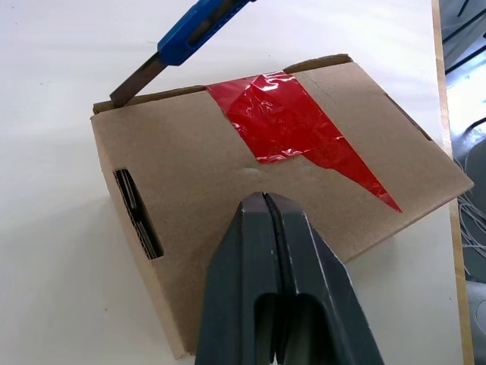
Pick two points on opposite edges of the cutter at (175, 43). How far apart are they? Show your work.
Physical span ≈ 1.1 cm
Endpoints: (167, 33), (187, 57)
Span in pixels = √((187 − 167)² + (57 − 33)²) = 31 px
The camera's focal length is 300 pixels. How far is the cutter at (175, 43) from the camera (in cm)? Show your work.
Distance from the camera = focal length × physical span ÷ span in pixels = 300 × 1.1 ÷ 31 = 10.6 cm
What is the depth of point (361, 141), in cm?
14.3
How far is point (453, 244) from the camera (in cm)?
19.3
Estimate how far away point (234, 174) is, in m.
0.114
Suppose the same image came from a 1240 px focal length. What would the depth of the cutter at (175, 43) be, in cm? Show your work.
Distance from the camera = focal length × physical span ÷ span in pixels = 1240 × 1.1 ÷ 31 = 44.0 cm
